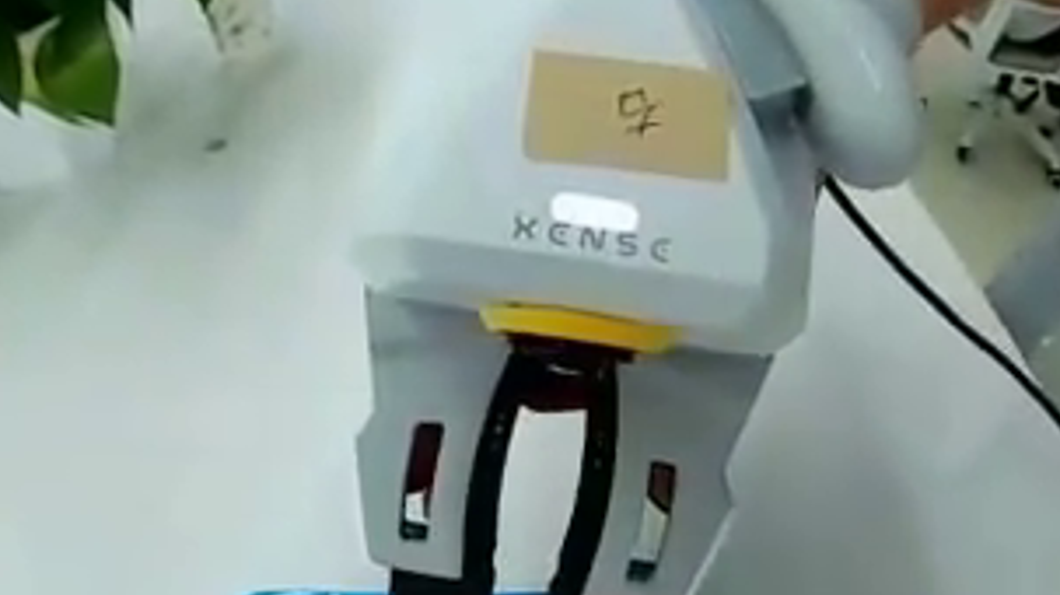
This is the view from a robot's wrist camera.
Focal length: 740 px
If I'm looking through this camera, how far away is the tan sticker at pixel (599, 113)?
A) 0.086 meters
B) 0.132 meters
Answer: A) 0.086 meters
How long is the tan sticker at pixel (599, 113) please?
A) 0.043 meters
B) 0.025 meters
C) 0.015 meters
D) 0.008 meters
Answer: B) 0.025 meters
